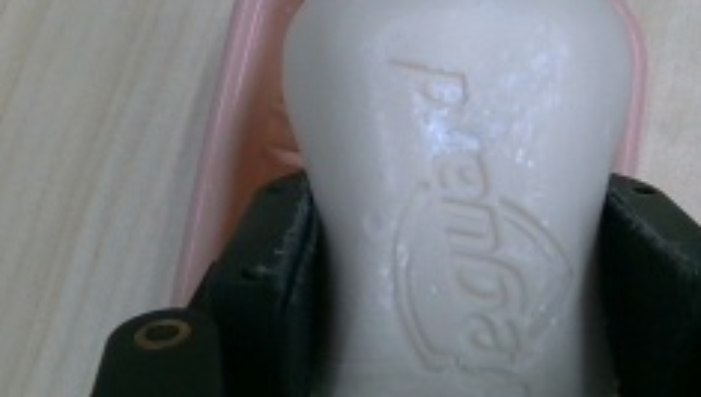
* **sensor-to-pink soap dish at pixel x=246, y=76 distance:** 13.6 centimeters.
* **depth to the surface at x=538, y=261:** 7.4 centimeters.
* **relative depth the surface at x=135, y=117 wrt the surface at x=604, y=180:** 8.6 centimeters.
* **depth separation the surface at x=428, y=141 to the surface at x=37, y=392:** 9.0 centimeters.
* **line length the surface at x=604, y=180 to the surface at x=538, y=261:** 1.8 centimeters.
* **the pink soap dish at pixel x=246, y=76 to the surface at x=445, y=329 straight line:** 8.2 centimeters.
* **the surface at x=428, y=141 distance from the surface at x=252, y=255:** 2.4 centimeters.
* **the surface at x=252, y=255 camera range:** 7.5 centimeters.
